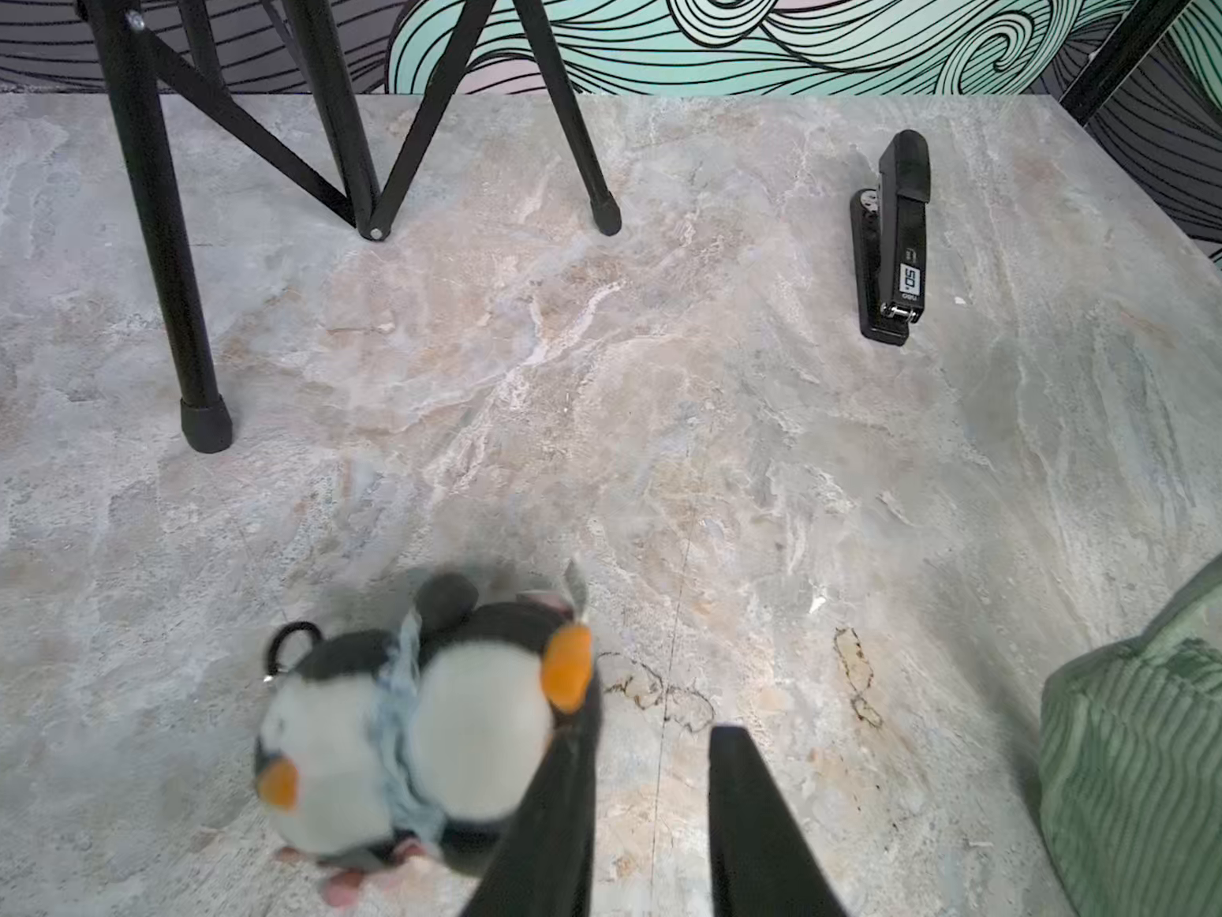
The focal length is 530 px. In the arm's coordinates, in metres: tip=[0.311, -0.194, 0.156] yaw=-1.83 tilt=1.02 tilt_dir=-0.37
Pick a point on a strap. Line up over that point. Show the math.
Strap: pixel (1173, 619)
Spot straight below the gripper: (588, 777)
Offset right in the picture ≈ 0.194 m
Offset up in the picture ≈ 0.042 m
Picture right, in the arm's axes = (cos(yaw), sin(yaw)) = (cos(-1.83), sin(-1.83)) = (-0.256, -0.967)
Picture up, in the arm's axes = (-sin(yaw), cos(yaw)) = (0.967, -0.256)
Move = offset right · picture right + offset up · picture up = 0.194 · (-0.256, -0.967) + 0.042 · (0.967, -0.256) = (-0.009, -0.198) m
Target = tip + move = (0.311, -0.194) + (-0.009, -0.198) = (0.302, -0.392) m
Length of the move = √((-0.009)² + (-0.198)²) = 0.198 m
Already lined up (within 0.02 m)? 0.198 ≥ 0.02, so no
